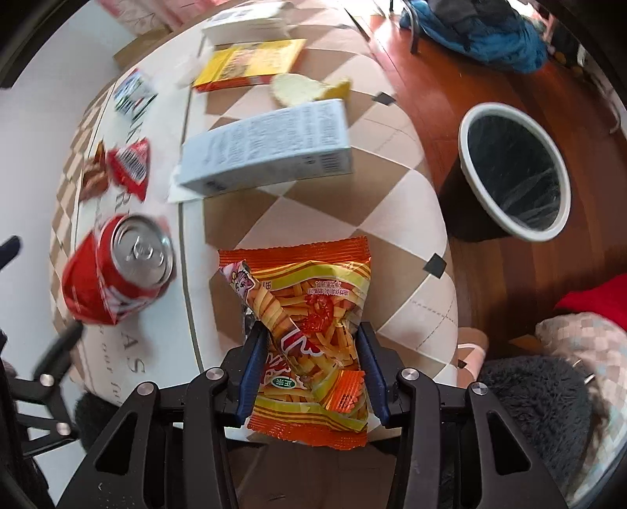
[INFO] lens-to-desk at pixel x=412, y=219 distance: 5 inches.
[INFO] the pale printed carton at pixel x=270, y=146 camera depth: 5 inches.
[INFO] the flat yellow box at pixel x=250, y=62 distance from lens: 6 inches.
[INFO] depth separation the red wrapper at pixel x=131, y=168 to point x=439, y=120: 15 inches.
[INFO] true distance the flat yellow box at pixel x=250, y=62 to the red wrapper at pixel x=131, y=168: 6 inches.
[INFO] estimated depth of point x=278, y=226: 6 inches.
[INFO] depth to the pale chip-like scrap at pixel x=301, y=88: 6 inches.
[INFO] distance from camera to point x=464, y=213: 16 inches.
